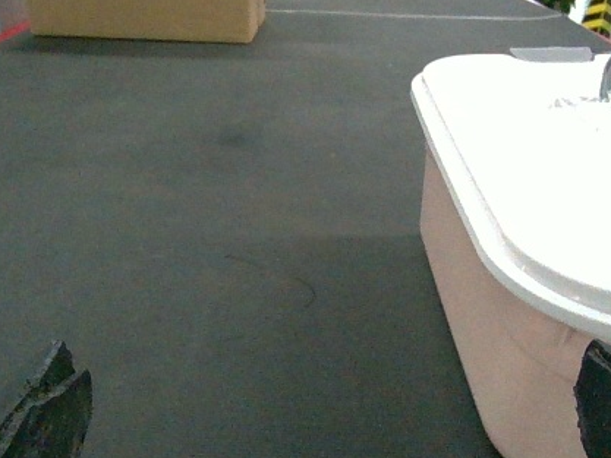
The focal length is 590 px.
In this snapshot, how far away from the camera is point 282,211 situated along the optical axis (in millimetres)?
587

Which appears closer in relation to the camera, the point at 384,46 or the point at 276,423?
the point at 276,423

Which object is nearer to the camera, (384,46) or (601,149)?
(601,149)

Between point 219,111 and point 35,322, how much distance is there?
0.48 meters

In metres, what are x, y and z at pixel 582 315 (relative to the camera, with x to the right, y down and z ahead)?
(0.105, 0.033, 0.228)

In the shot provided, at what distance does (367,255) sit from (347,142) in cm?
26.9

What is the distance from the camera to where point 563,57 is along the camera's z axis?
18.75 inches

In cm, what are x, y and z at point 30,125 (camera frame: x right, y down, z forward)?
(-36.9, -14.0, 77.0)

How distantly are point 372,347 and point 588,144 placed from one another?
0.19 m

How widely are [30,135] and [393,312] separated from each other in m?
0.54

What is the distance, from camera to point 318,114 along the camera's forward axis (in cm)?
83.7

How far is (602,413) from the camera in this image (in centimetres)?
9.6

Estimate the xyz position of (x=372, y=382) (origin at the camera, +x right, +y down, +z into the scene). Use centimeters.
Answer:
(4.4, 10.2, 39.1)

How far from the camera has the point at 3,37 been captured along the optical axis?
118.2 cm

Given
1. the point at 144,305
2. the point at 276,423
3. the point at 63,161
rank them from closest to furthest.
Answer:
the point at 276,423
the point at 144,305
the point at 63,161

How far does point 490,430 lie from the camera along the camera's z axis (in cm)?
33.4

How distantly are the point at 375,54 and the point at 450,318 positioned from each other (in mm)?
814

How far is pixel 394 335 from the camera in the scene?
429 mm

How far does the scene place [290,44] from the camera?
1187 millimetres

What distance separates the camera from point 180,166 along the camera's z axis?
0.67 meters

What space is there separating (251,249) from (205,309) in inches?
3.58

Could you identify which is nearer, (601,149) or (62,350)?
(62,350)

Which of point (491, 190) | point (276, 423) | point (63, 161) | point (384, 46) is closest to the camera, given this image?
point (491, 190)
